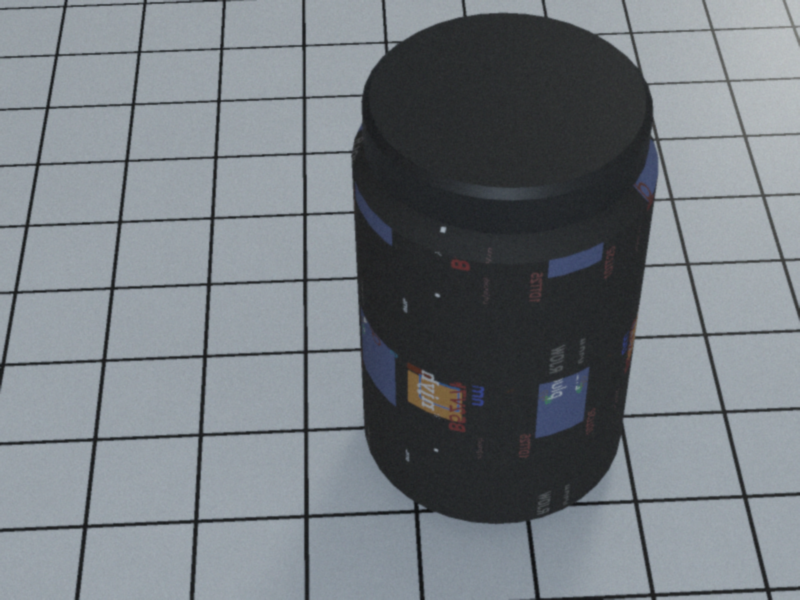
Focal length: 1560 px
### How far from the camera would you say the spot at (650, 240) is, in millimetres?
542mm.

### is the jar located at (500, 261) behind the spot at (372, 402) depth-wise
True or false?
False.

### distance camera the spot at (406, 378)
In millimetres, please.
421mm.

### How far is the spot at (515, 121) located from the jar located at (500, 261), in millimetres?
35mm.

### Give me the depth of the spot at (579, 357). In millimetres, please.
408mm.

### Need depth of the spot at (640, 193) from the camera. In millimetres, please.
389mm.

### At what distance from the camera does the spot at (515, 121) appear, in millimetres?
381mm.

